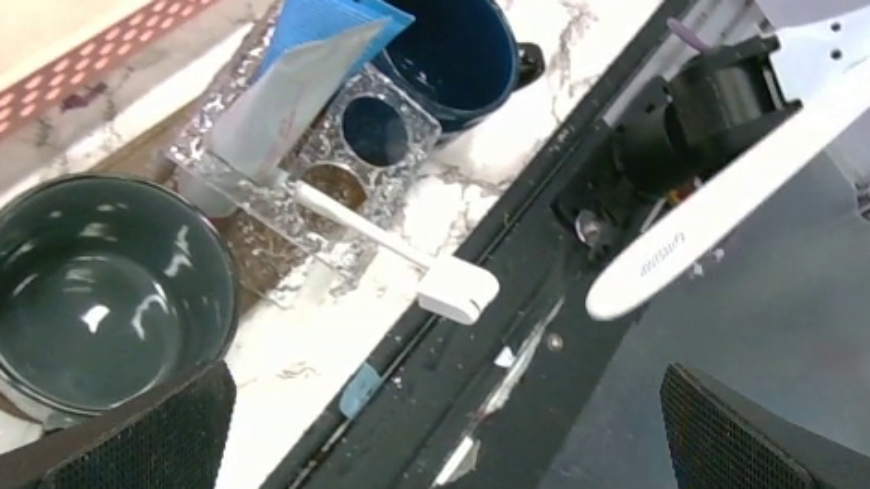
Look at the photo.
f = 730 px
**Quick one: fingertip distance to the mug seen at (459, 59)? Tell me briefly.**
The separation between the fingertips and the mug seen at (459, 59) measures 32.1 centimetres.

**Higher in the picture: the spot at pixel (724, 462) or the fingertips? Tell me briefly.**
In the picture, the fingertips appear higher than the spot at pixel (724, 462).

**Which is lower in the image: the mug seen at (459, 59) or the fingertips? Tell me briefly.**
In the image, the fingertips appear lower than the mug seen at (459, 59).

